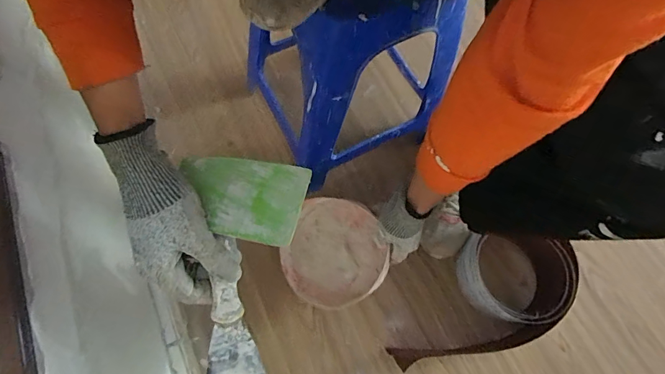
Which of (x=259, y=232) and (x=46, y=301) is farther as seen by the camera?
(x=46, y=301)

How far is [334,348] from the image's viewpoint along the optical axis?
2.632ft

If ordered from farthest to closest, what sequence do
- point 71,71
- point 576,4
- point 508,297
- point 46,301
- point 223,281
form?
point 508,297 > point 46,301 > point 223,281 > point 71,71 > point 576,4

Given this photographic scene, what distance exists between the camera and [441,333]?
81.5 centimetres

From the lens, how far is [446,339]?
810mm

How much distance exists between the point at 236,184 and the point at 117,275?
0.456 m

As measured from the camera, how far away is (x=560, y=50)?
10.38 inches

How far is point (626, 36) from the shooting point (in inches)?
9.50

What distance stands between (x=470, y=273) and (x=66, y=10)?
30.57 inches

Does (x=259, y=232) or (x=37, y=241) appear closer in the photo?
(x=259, y=232)

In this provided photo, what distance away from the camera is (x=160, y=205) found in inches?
12.88

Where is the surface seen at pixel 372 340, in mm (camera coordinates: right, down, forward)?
(74, 306, 812)

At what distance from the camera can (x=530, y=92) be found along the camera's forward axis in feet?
0.968

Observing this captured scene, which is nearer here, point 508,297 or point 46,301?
point 46,301

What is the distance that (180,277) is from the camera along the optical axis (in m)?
0.356

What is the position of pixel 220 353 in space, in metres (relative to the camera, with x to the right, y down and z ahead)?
(-0.109, 0.158, 0.369)

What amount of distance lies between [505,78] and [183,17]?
3.343 feet

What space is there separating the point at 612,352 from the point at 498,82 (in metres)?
0.822

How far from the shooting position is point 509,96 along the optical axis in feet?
1.018

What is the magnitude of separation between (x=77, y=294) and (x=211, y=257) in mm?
293

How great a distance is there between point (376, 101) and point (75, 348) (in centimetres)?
79.3

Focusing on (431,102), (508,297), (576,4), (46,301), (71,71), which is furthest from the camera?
(508,297)

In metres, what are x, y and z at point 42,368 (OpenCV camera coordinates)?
(-0.293, 0.183, 0.370)
